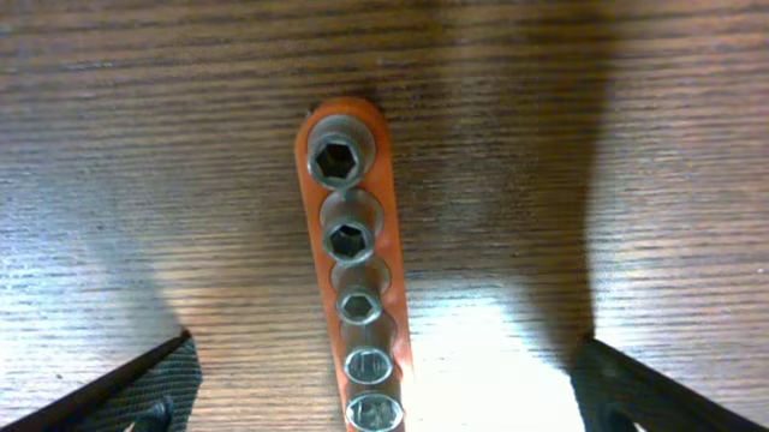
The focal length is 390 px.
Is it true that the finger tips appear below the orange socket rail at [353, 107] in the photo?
yes
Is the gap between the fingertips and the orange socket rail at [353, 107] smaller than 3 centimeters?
no
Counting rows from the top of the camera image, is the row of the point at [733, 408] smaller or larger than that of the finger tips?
larger
